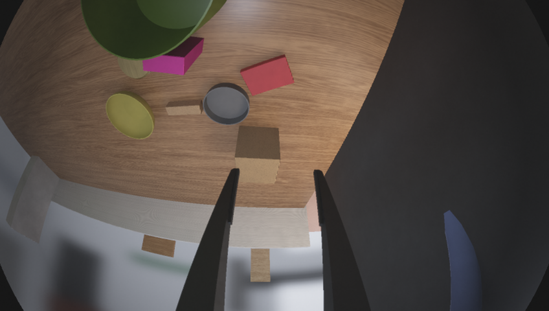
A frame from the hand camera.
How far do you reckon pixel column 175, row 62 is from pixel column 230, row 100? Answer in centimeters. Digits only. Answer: 16.6
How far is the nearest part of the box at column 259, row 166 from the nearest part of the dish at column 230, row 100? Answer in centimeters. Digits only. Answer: 2.3
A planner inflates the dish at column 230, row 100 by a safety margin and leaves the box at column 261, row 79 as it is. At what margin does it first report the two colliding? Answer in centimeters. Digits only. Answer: 1.1
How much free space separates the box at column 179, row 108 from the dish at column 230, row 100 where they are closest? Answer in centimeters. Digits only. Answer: 0.7
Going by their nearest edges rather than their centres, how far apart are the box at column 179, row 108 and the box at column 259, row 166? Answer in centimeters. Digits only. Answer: 9.2
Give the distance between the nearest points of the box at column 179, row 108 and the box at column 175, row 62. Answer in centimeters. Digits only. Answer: 10.6
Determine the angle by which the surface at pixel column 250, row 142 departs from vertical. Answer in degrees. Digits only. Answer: 0
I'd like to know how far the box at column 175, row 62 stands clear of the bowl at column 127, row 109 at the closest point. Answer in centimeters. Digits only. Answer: 12.1
